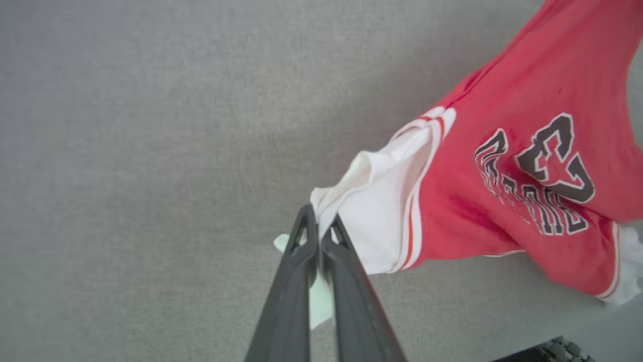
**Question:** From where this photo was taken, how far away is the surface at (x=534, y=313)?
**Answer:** Roughly 0.235 m.

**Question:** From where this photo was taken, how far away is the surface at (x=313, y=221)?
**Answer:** Roughly 0.090 m.

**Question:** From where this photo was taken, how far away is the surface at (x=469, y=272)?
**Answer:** Roughly 0.226 m.

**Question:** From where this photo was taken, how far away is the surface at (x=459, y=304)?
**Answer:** Roughly 0.224 m.

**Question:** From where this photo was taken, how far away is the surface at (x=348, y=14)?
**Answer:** Roughly 0.249 m.

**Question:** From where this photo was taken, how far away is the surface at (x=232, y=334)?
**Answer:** Roughly 0.200 m.

